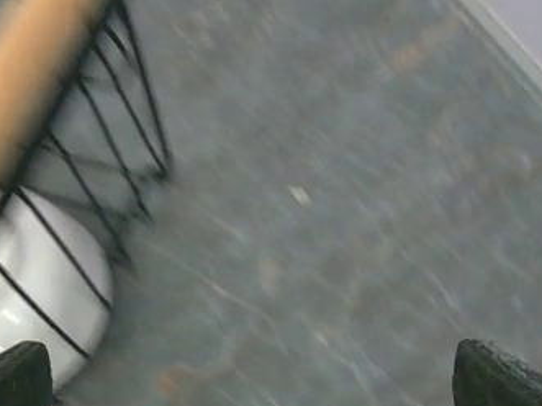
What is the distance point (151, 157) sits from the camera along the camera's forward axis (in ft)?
1.368

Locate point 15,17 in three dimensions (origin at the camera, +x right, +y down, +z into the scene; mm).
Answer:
(-73, -52, 206)

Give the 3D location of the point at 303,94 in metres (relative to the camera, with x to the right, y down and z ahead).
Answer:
(0.019, -0.064, 0.433)

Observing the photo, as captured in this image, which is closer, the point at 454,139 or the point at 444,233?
the point at 444,233

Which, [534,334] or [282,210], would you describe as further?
[282,210]

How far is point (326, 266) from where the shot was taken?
37.4 centimetres

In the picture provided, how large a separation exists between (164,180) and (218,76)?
79 mm

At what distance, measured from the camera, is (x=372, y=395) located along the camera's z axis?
13.33 inches

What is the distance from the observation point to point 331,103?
16.83 inches

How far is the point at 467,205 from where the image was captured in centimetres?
38.7

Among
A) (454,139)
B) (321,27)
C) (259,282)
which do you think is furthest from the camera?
(321,27)

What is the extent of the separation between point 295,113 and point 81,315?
17.5 cm

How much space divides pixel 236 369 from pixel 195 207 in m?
0.098

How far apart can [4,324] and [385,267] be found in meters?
0.191

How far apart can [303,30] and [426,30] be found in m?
0.076

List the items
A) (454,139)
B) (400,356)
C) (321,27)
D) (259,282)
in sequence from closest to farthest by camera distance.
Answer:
1. (400,356)
2. (259,282)
3. (454,139)
4. (321,27)

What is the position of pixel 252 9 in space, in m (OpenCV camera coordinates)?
(-0.012, -0.124, 0.470)

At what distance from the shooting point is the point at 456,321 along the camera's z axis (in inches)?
13.95

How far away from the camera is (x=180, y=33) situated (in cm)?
46.4

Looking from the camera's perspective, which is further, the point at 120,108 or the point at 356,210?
the point at 120,108

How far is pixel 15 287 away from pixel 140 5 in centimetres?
25.0

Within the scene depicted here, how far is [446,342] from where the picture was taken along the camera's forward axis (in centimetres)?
34.9

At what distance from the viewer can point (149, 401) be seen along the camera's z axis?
34.5cm
